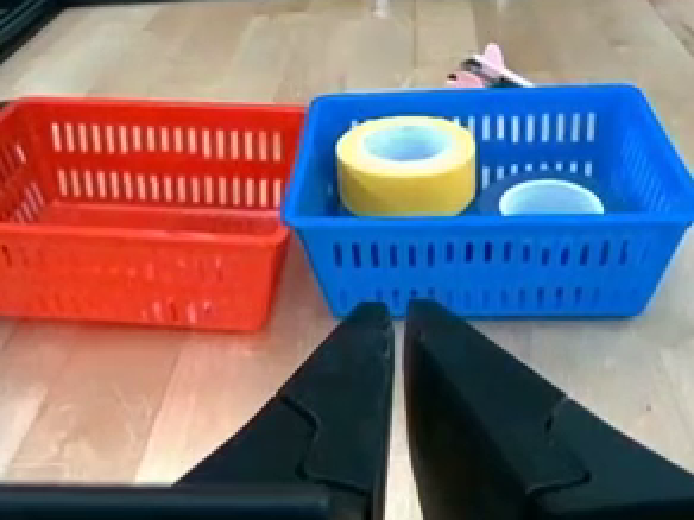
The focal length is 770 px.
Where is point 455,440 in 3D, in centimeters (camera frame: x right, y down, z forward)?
(1.1, 1.8, 7.9)

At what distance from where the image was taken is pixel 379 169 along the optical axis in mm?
327

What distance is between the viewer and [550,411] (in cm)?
7.3

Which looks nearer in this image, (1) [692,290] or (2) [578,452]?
(2) [578,452]

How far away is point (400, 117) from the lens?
37.3 cm

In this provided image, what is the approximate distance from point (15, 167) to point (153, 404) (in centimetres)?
14.9

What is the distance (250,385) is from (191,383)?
24 millimetres

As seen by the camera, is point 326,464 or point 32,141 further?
point 32,141

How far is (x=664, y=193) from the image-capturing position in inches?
12.19

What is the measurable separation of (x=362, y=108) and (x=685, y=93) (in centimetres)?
23.2

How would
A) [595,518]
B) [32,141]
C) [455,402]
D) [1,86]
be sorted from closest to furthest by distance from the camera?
[595,518]
[455,402]
[32,141]
[1,86]

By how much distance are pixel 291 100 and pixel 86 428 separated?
0.29m

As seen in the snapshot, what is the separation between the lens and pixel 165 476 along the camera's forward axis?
0.27 meters

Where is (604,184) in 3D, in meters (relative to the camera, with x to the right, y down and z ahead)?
(0.124, -0.037, 0.373)

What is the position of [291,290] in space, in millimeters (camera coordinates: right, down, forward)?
(-25, 13, 346)

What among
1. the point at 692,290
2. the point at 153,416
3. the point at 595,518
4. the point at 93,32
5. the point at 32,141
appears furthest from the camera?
the point at 93,32

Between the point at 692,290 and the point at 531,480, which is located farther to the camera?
the point at 692,290

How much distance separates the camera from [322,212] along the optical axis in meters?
0.33

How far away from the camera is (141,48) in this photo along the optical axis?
0.62 meters

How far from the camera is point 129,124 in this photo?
14.79 inches

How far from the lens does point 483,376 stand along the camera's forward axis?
3.20 inches

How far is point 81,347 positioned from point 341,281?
0.373ft

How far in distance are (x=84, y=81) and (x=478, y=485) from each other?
560 millimetres
